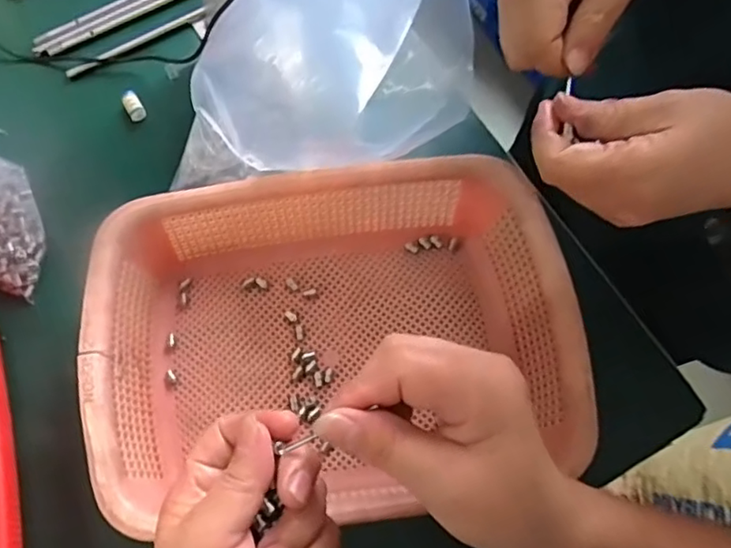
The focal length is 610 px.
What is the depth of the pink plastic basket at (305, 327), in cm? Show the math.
Edges: (78, 386), (581, 310)
Actual span ≈ 33.3 cm
Span in the image = √((581 - 78)² + (386 - 310)²) = 509 px
Distance from the camera = focal length · actual span / span in the image = 610 · 33.3 / 509 = 39.9 cm
